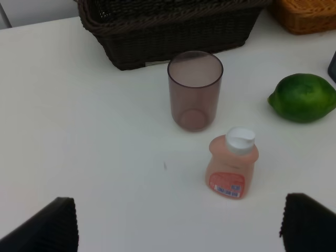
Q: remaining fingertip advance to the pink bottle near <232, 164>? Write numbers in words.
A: Seven inches.
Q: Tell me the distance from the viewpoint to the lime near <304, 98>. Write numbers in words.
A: Seventeen inches.
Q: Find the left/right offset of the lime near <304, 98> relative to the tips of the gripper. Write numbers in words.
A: Seven inches right.
